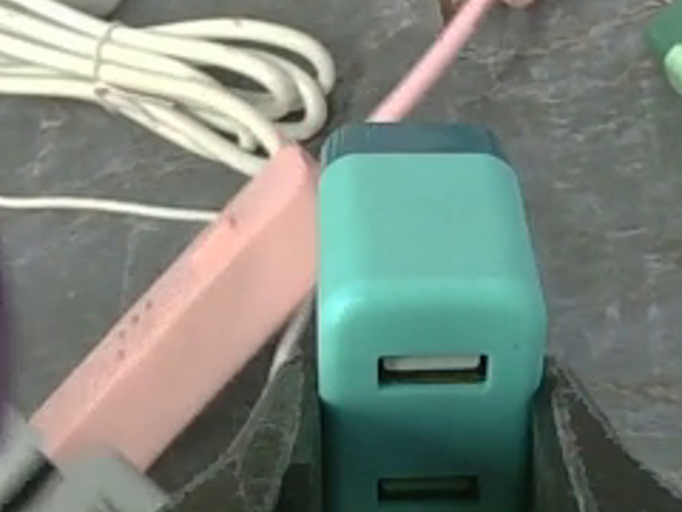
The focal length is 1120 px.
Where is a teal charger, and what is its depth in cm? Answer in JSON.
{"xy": [424, 302], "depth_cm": 12.4}
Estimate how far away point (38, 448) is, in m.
0.206
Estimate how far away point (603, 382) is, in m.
0.334
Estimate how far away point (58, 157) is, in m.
0.416
